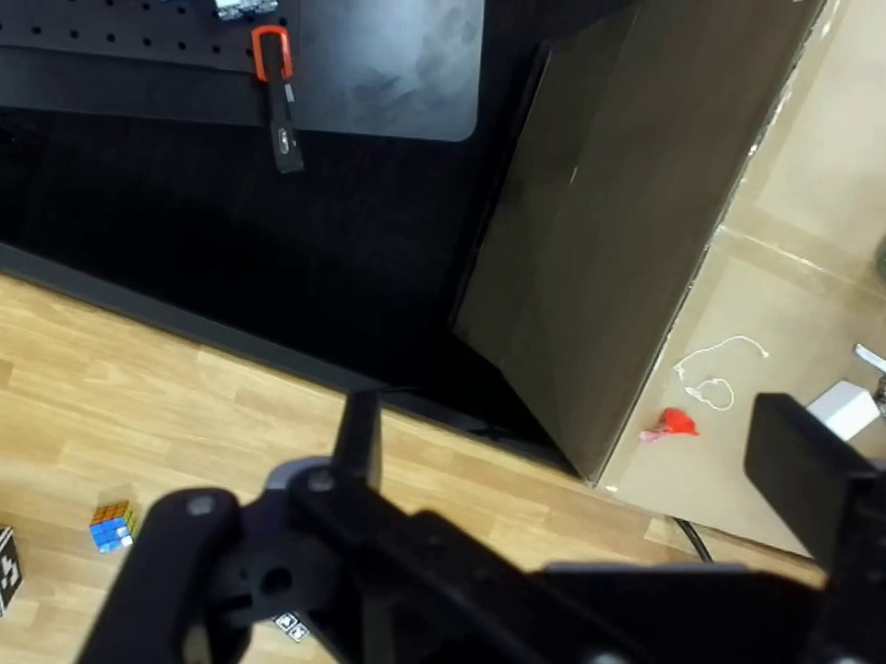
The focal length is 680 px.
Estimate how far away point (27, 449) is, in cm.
59.8
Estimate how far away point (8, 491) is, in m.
0.602
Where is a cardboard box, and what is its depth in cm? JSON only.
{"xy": [734, 150], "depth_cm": 62.0}
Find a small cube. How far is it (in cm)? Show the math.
Position in the image: (114, 517)
Edges: (108, 505), (120, 548)
Apparent size = √((120 − 108)² + (548 − 505)²) = 45 px
Physical size ≈ 4.0 cm
Depth = focal length × physical size / apparent size = 680 × 4.0 / 45 = 60.4 cm
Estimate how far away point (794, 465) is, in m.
0.140
